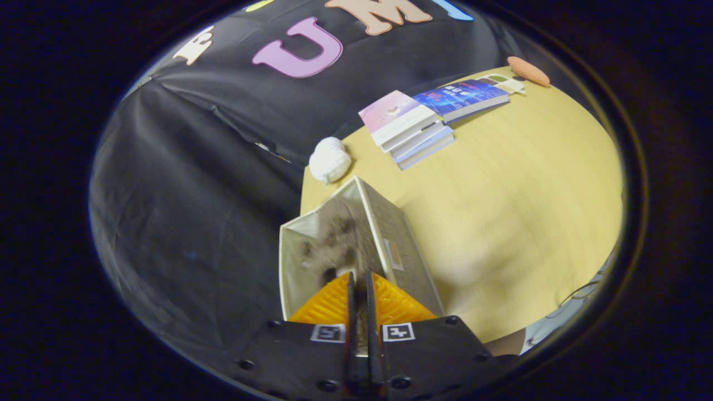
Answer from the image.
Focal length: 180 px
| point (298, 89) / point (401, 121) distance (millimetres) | 564 |
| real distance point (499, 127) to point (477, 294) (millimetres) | 447 |
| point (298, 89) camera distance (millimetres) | 614 |
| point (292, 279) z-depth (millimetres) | 282 |
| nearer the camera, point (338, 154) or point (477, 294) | point (477, 294) |
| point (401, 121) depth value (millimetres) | 397 |
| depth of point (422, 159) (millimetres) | 440 |
